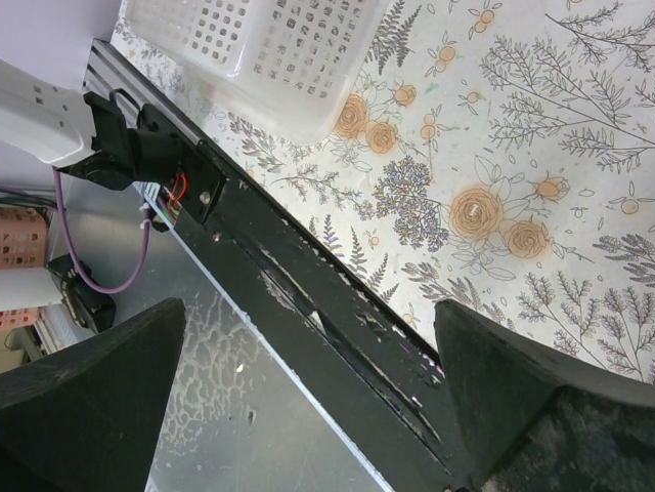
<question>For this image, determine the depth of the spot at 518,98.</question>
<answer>The range from the camera to the spot at 518,98 is 12.7 inches.</answer>
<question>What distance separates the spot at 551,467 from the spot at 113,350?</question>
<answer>The actual distance between the spot at 551,467 and the spot at 113,350 is close to 3.5 inches.</answer>
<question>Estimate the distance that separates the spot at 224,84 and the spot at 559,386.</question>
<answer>The spot at 559,386 lies at a distance from the spot at 224,84 of about 14.5 inches.</answer>
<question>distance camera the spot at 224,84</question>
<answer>From the viewpoint of this photo, the spot at 224,84 is 15.0 inches away.</answer>
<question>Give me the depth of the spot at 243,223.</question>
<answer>The spot at 243,223 has a depth from the camera of 19.7 inches.</answer>
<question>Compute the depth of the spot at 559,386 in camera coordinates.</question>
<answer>In camera coordinates, the spot at 559,386 has a depth of 3.0 inches.</answer>
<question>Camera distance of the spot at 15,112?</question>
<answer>The spot at 15,112 appears at a camera distance of 14.1 inches.</answer>
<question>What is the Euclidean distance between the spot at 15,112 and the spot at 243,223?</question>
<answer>The vector from the spot at 15,112 to the spot at 243,223 has a length of 9.2 inches.</answer>
